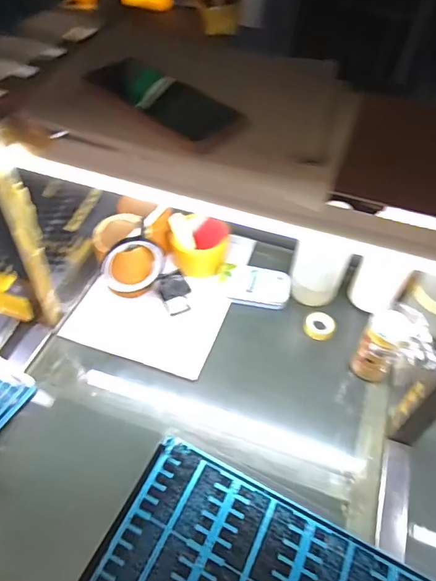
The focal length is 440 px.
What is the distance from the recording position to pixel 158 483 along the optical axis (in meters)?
0.505

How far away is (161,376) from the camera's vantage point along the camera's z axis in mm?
613

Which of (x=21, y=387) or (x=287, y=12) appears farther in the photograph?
(x=287, y=12)

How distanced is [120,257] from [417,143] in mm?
431

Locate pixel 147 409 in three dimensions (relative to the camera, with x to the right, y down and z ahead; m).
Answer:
(-0.094, 0.158, 0.575)

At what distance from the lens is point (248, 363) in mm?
650

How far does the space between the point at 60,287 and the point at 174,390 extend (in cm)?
26.3

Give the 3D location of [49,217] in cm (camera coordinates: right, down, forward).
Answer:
(-31.4, -13.6, 79.7)

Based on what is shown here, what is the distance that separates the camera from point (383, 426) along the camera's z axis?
1.887 ft

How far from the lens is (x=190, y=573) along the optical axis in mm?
450

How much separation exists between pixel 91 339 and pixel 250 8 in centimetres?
117.6

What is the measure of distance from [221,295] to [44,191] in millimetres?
423

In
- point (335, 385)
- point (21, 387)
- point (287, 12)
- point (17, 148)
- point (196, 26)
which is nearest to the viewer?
point (17, 148)

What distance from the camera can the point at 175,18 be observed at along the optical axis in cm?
144.9

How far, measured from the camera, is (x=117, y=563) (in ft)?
1.484

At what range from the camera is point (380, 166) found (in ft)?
2.021

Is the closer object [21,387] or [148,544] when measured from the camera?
[148,544]

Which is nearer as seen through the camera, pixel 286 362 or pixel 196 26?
pixel 286 362

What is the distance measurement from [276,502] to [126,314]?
0.335m

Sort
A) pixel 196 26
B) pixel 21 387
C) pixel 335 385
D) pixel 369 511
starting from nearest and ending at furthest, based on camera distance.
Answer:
1. pixel 369 511
2. pixel 21 387
3. pixel 335 385
4. pixel 196 26

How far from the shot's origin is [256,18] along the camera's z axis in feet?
4.287

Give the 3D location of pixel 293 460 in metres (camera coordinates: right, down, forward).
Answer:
(0.093, 0.211, 0.546)

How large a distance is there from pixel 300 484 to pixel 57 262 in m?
0.504
